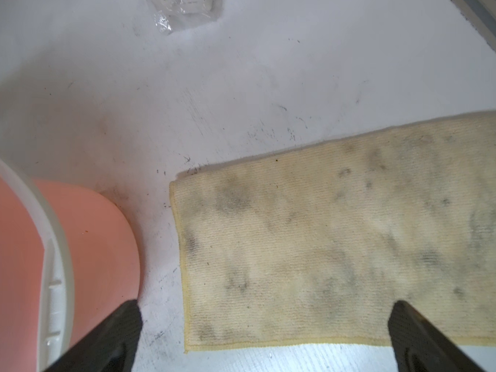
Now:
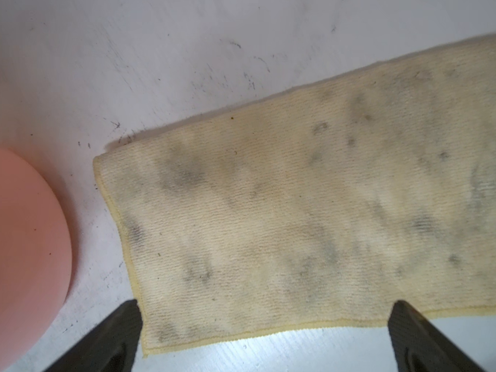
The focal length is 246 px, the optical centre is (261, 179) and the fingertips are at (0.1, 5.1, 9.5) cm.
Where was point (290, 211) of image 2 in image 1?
[318, 237]
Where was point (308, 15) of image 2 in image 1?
[338, 90]
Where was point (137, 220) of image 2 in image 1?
[194, 234]
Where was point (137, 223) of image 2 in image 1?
[193, 236]
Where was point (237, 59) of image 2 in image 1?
[283, 118]
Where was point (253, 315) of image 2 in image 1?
[281, 325]
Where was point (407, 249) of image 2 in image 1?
[416, 278]
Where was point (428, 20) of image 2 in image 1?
[429, 99]
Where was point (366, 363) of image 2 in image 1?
out of view
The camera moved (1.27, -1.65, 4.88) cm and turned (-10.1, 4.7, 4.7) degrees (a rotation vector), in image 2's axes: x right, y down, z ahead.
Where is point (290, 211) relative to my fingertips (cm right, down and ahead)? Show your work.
In image 1: (318, 237)
Lens distortion: small, but non-square pixels can throw off triangulation
Estimated depth ≈ 17.4 cm
Right of the camera ≈ 2.1 cm
Down from the camera ≈ 2.1 cm
From the fingertips = (right, down, depth) - fingertips = (2.1, 2.1, 17.4) - (0.1, 5.1, 9.5) = (2.0, -3.0, 7.9) cm
Between the fingers? no
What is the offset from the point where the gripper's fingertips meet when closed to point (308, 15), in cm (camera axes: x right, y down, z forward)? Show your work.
In image 1: (338, 90)
Lens distortion: small, but non-square pixels can throw off triangulation
Estimated depth ≈ 16.8 cm
Right of the camera ≈ 3.2 cm
Down from the camera ≈ -10.5 cm
From the fingertips = (right, down, depth) - fingertips = (3.2, -10.5, 16.8) - (0.1, 5.1, 9.5) = (3.1, -15.6, 7.3) cm
Between the fingers? no
